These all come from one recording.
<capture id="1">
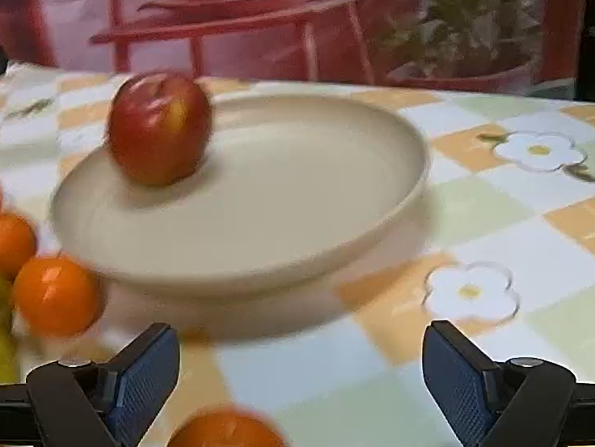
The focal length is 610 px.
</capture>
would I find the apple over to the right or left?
Left.
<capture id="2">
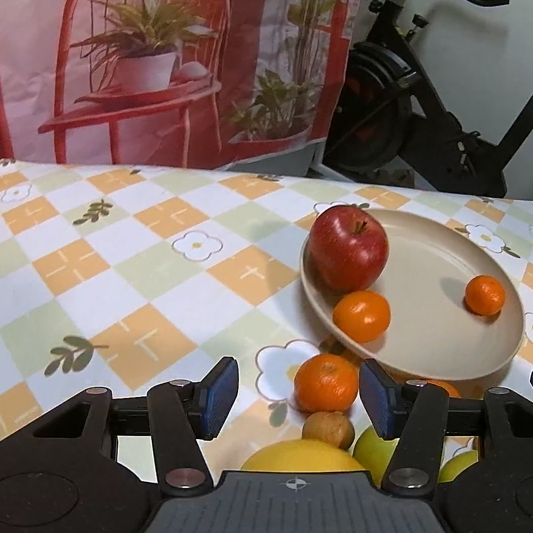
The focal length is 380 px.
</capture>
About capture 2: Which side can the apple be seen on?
Right.
